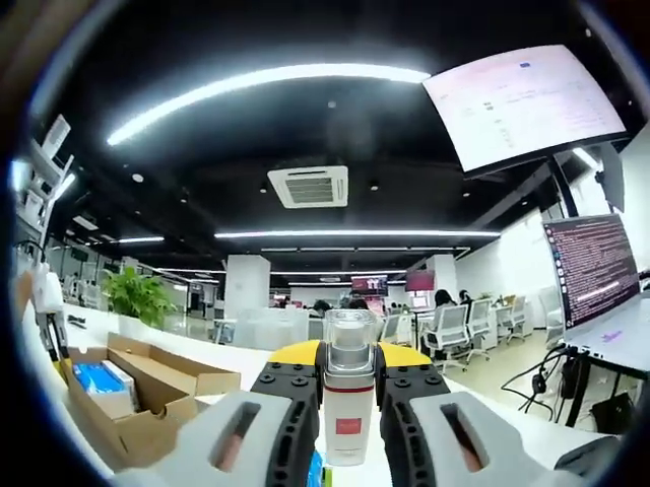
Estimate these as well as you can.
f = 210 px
If you measured from the camera, how much farther would pixel 454,289 be than pixel 479,193? Give it in feet. Just the number.

7.3

Estimate the distance that separates pixel 282,269 and the small white bottle near 348,401. Give it in feet. Just the number.

17.3

I'd like the distance from the camera to the small white bottle near 348,401. Give it in feet. Just the number.

0.3

From this vantage point, how far off is pixel 287,141? Give it in feet. Just the number.

6.7

What's farther from the viewpoint: pixel 502,206 or pixel 176,284?

pixel 176,284

